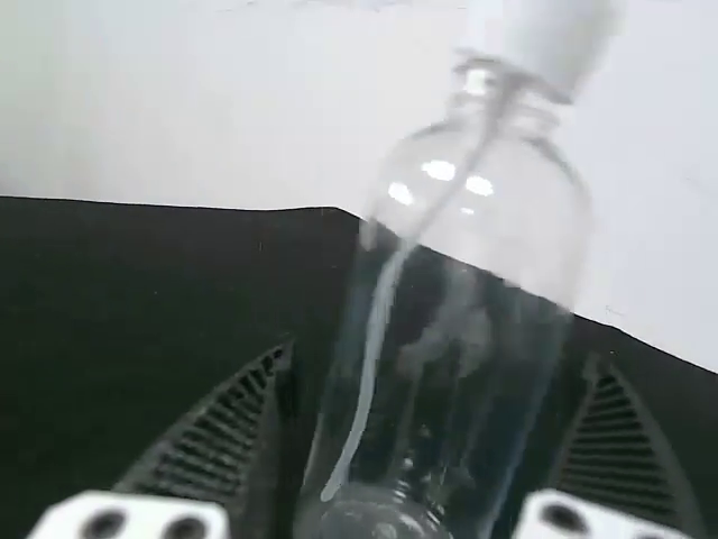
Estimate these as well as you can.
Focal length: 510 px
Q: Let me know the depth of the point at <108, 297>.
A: 22.5cm
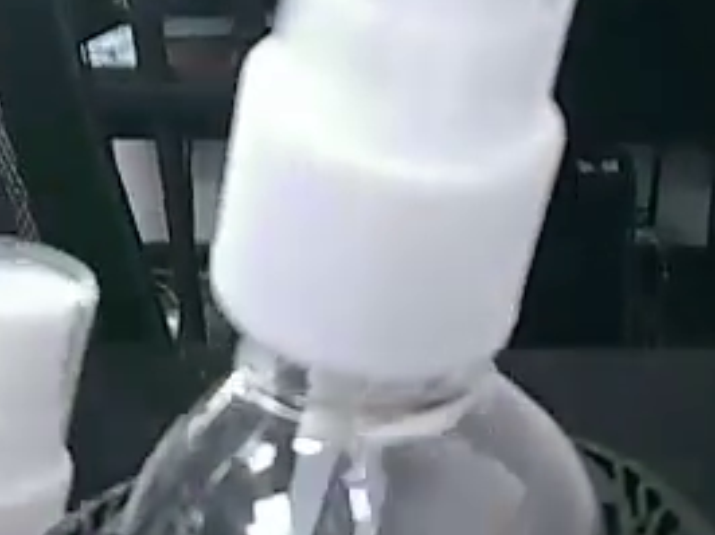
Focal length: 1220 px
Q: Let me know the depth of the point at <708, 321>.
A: 196.6cm
